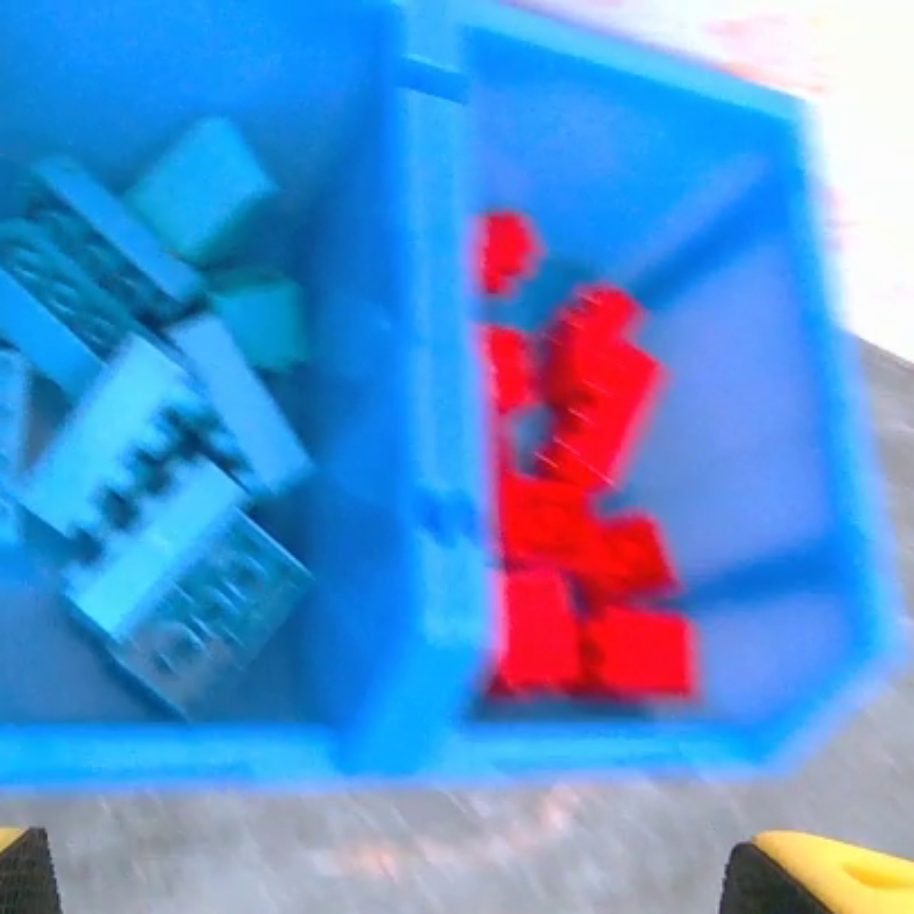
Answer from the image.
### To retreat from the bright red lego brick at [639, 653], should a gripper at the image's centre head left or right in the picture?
left

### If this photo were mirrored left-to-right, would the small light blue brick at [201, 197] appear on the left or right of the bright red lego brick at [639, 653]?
right

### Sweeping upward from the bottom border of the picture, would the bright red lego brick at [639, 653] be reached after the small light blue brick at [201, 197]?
no

